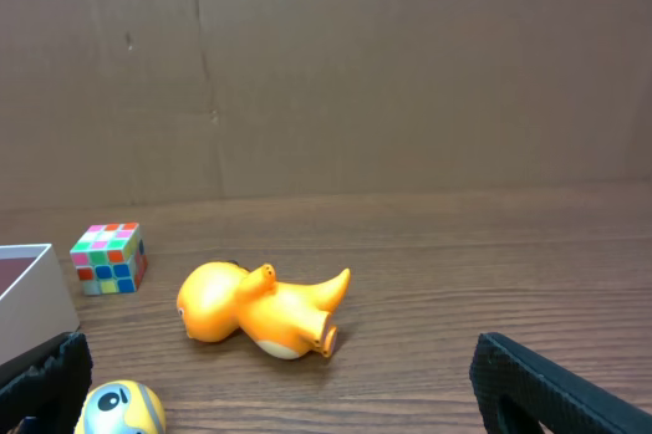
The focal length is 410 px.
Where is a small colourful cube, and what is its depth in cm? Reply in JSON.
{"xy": [107, 259], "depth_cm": 41.4}
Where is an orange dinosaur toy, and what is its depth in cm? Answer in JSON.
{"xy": [260, 312], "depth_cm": 31.2}
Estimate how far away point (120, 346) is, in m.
0.362
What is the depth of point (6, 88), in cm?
57.4
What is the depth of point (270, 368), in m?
0.326
